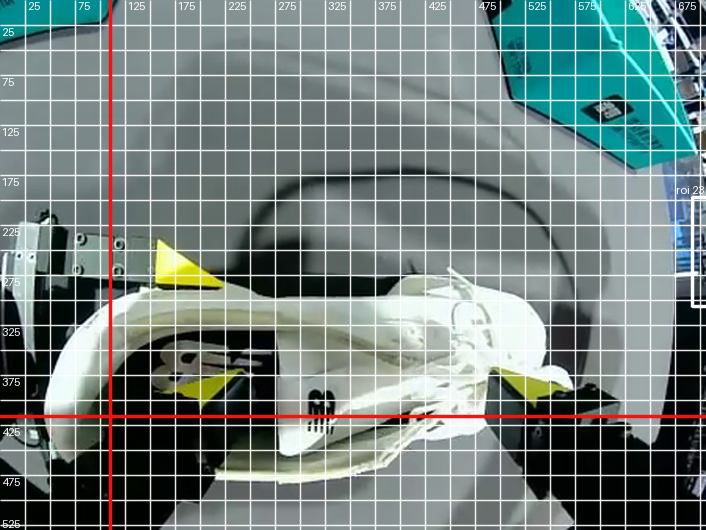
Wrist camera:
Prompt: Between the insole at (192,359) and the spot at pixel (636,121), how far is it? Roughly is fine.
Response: around 49 cm

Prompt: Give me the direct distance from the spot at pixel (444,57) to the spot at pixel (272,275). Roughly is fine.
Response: around 26 cm

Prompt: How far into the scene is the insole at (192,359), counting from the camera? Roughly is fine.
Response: around 14 cm

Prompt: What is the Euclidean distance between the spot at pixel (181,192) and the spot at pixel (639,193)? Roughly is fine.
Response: around 67 cm

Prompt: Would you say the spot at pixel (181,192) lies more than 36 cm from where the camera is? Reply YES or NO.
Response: NO

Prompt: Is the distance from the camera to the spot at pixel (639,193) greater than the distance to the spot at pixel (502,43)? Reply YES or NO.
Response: YES

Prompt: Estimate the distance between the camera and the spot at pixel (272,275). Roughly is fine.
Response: around 20 cm

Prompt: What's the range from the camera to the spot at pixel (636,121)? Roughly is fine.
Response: around 27 cm

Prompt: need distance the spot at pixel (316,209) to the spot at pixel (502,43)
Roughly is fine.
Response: around 30 cm

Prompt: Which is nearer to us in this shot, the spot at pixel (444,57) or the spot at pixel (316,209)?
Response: the spot at pixel (316,209)

